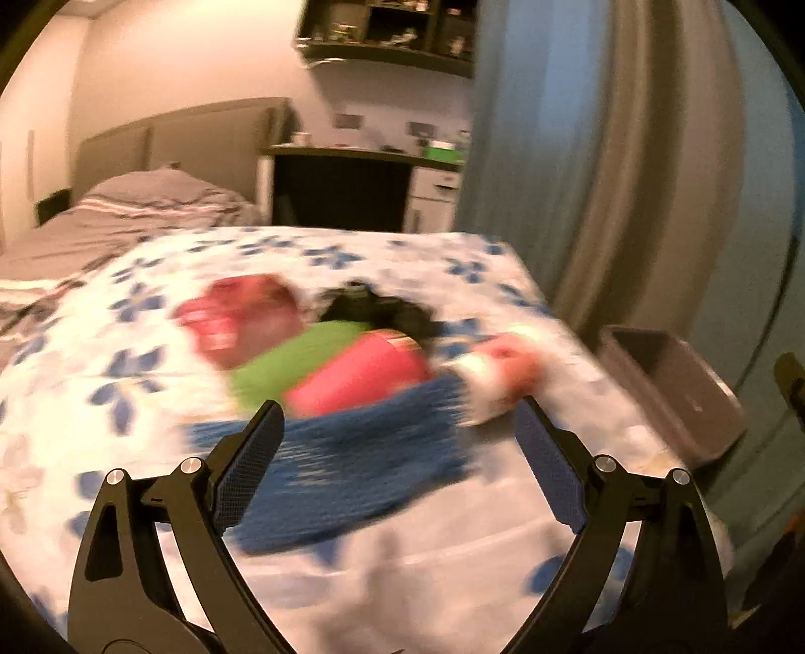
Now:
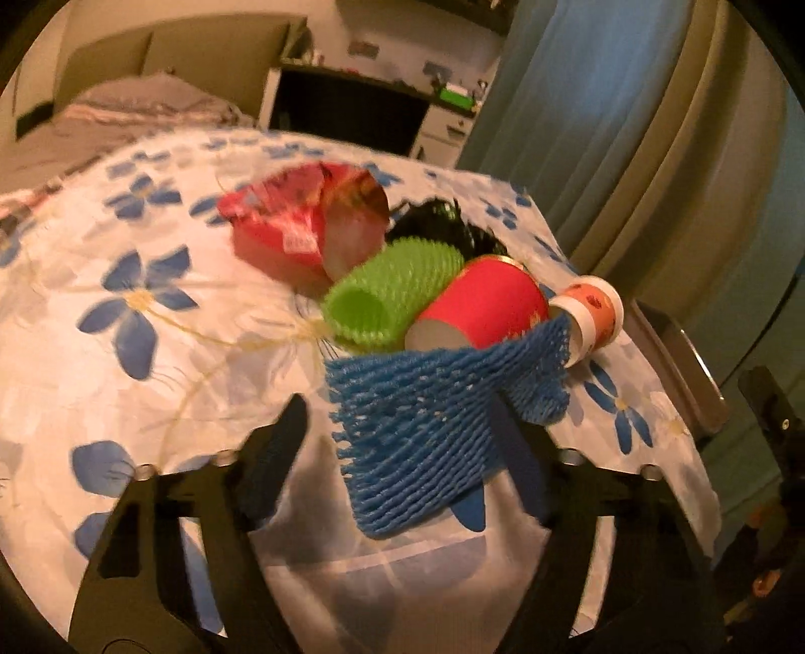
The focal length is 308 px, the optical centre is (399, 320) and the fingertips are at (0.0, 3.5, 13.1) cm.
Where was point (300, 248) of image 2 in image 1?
[221, 346]
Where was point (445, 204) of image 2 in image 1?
[357, 285]
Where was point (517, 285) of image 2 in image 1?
[383, 358]
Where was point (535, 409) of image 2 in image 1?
[398, 475]
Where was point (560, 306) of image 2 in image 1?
[457, 365]
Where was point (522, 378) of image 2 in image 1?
[376, 445]
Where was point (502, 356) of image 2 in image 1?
[334, 427]
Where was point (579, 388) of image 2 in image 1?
[508, 442]
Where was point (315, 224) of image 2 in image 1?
[232, 326]
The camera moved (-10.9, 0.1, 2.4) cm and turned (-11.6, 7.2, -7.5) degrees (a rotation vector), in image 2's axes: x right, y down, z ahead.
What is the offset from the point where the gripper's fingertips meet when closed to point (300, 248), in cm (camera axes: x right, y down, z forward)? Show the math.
Match in image 1: (221, 346)
Lens distortion: too large to triangulate
Depth by eye ~ 17.4 cm
Right of the camera ~ -5.9 cm
Down from the camera ~ -4.3 cm
Offset = (right, down, depth) - fingertips = (-5.9, -4.3, 17.4) - (0.0, 3.5, 13.1) = (-5.9, -7.8, 4.3) cm
Between the fingers? no
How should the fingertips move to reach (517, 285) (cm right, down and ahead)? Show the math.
Match in image 1: (383, 358)
Lens distortion: small
Corrected for the turn = (383, 358) rotated by (11.6, -7.2, 7.5) degrees = (343, 291)
Parallax in x = 343 - 517 = -174 px
Pixels from centre = 343 - 399 = -56 px
Depth = (focal length * move right - pixels from centre * move ahead) / parallax = (308 * (-10.9) - (-56) * 2.4) / (-174) = (-3357.2 - (-134.4)) / (-174) = -3222.8 / (-174) = 18.5 cm
Right of the camera ~ 7.6 cm
Down from the camera ~ -2.2 cm
Offset = (right, down, depth) - fingertips = (7.6, -2.2, 18.5) - (0.0, 3.5, 13.1) = (7.6, -5.7, 5.4) cm
Between the fingers? no
